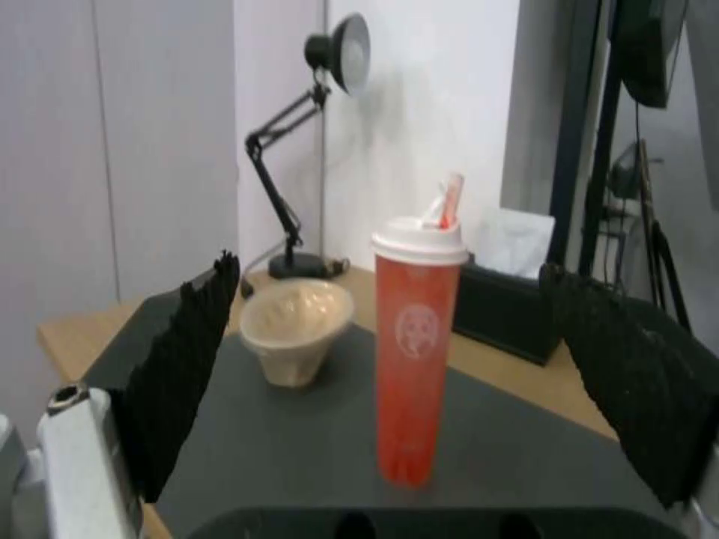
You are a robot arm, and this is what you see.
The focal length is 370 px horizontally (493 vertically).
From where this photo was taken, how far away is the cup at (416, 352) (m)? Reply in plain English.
Estimated at 0.31 meters.
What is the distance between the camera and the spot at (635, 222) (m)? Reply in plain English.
2.17 meters from the camera.
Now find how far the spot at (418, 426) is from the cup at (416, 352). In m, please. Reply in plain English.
It comes to 0.06 meters.
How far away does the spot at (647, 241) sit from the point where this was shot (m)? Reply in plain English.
2.07 meters.
